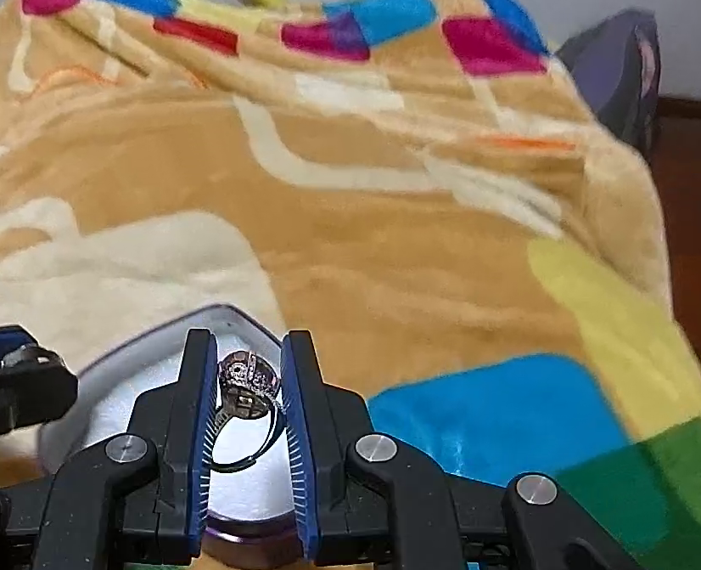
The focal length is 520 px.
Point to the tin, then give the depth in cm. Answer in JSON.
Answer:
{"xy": [121, 363], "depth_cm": 18.2}

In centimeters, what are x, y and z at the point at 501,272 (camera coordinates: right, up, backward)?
(7.4, 0.5, -24.9)

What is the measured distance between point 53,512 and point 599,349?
8.63 inches

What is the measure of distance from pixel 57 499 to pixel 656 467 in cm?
20.7

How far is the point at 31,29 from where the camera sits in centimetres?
49.8

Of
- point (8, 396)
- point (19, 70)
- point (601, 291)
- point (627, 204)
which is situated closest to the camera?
point (8, 396)

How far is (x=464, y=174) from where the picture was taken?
0.342 m

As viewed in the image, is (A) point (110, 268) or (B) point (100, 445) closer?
(B) point (100, 445)

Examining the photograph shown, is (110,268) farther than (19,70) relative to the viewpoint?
No

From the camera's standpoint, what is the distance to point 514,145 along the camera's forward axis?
39.9 centimetres

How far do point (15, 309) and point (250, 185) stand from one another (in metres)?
0.145

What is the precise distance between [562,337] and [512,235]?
73 mm

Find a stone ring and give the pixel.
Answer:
(249,397)

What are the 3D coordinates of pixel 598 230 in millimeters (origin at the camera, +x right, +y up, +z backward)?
(202, 37, -389)

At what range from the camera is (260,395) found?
0.119 metres

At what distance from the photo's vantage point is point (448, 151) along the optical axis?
15.50 inches

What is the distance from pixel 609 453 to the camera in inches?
7.17

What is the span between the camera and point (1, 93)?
47.1cm

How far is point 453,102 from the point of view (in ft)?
1.670
